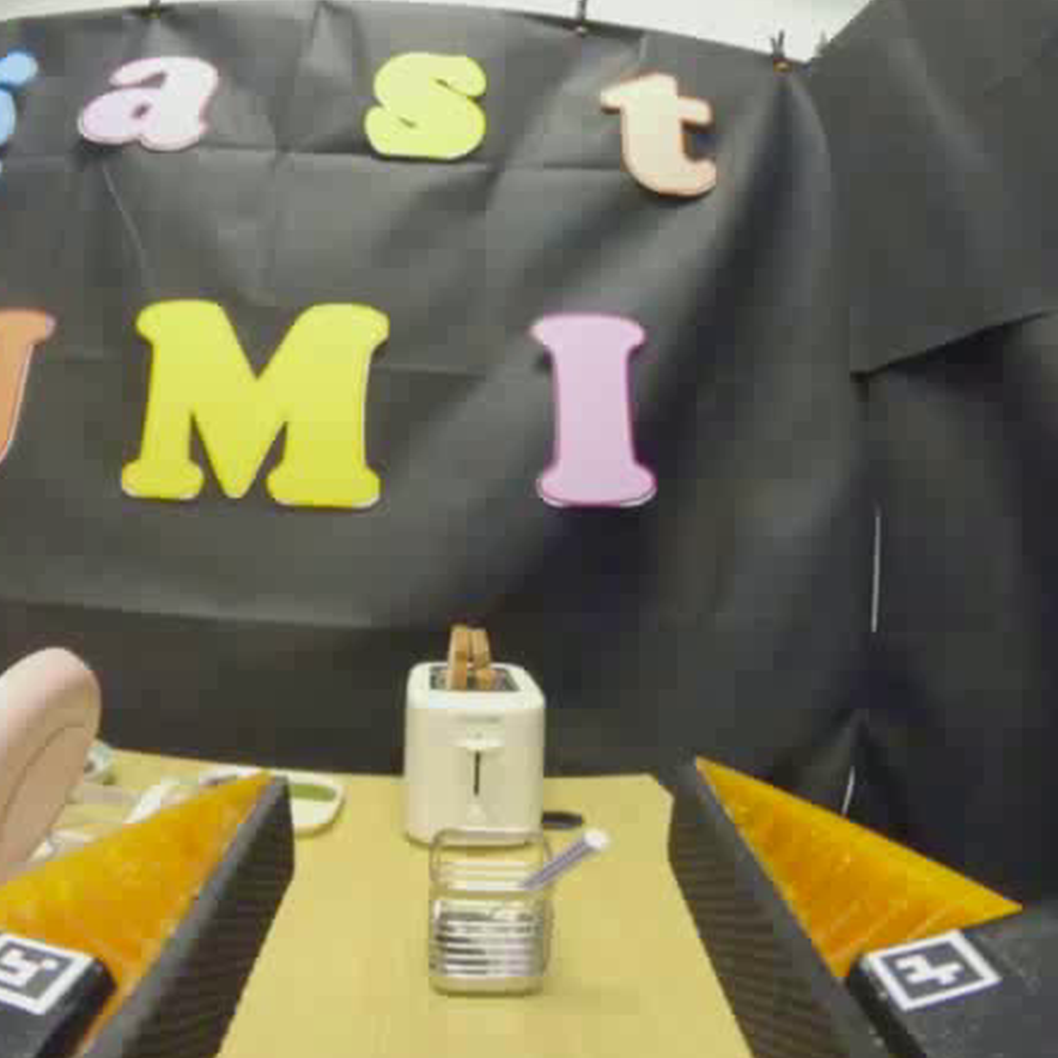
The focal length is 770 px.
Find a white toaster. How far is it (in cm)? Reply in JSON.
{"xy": [472, 726], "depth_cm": 61.5}
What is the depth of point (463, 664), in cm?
71.1
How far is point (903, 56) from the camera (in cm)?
87.8
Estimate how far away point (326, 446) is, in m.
0.983
